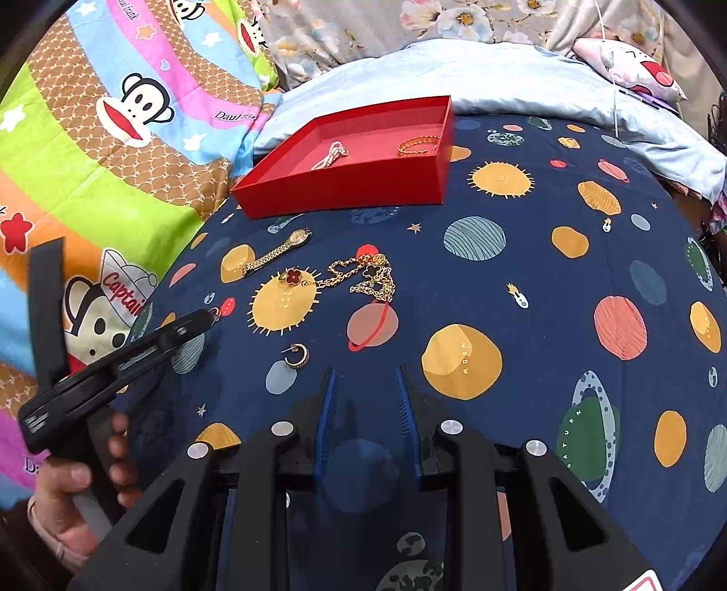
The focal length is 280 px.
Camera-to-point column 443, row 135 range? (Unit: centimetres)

23.2 centimeters

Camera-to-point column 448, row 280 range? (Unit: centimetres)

18.9 centimeters

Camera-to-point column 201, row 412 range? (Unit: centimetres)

18.2 centimeters

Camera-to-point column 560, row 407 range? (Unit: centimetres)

11.7 centimeters

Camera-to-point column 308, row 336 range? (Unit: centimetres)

19.6 centimeters

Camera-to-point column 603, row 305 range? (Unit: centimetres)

13.8 centimeters

